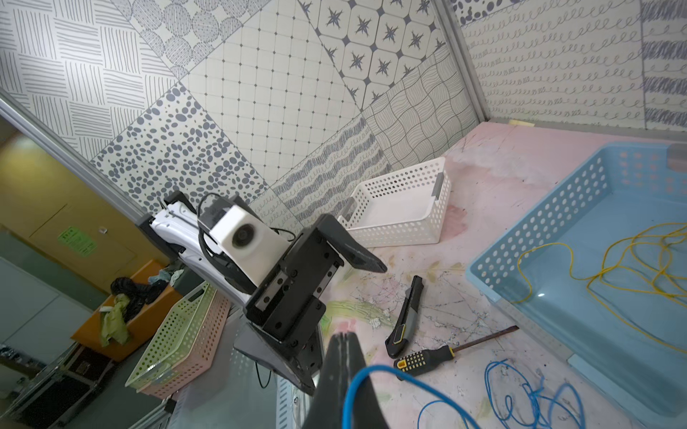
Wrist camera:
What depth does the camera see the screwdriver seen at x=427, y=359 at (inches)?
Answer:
14.1 inches
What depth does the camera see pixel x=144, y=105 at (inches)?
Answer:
24.0 inches
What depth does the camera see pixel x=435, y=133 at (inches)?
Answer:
31.4 inches
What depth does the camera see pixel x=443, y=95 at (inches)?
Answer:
29.9 inches
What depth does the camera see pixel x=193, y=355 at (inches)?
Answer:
26.5 inches
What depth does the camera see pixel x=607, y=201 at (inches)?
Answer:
15.0 inches
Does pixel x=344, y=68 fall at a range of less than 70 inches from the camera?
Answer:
yes
